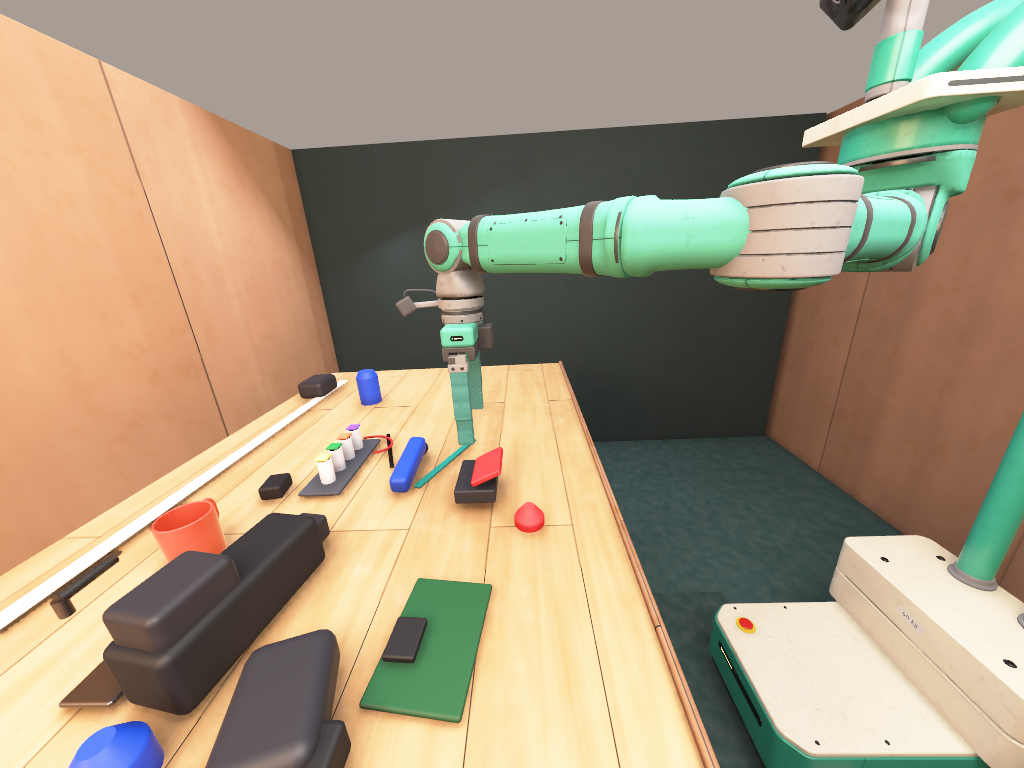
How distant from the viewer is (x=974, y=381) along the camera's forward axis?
1.317 m

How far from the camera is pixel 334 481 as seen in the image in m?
0.758

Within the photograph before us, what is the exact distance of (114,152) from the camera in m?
1.108

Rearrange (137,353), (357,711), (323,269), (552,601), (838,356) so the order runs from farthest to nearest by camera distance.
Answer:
1. (323,269)
2. (838,356)
3. (137,353)
4. (552,601)
5. (357,711)

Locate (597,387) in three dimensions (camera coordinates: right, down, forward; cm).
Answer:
(56.0, 2.3, 238.3)

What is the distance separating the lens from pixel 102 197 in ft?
3.515

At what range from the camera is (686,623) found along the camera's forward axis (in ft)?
4.138

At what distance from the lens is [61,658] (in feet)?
1.457

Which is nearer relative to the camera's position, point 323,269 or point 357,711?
point 357,711

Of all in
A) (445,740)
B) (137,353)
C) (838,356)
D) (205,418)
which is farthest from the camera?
(838,356)

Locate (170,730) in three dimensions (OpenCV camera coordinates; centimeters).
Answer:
(-34.5, 35.0, 36.8)

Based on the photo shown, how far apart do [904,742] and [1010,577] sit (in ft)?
3.249

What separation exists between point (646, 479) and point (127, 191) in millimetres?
2463

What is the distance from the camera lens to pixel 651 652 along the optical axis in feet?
1.359

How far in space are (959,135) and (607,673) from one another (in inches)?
32.17

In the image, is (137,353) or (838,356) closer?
(137,353)

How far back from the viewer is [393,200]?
2046 millimetres

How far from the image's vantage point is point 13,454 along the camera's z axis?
864 mm

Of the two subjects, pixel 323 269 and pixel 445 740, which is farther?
pixel 323 269

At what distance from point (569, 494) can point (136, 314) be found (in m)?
1.441

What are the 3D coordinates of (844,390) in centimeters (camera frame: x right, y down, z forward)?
(169.5, 3.3, 185.7)

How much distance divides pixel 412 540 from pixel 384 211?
199.7 centimetres

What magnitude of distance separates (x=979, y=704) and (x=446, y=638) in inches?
44.20
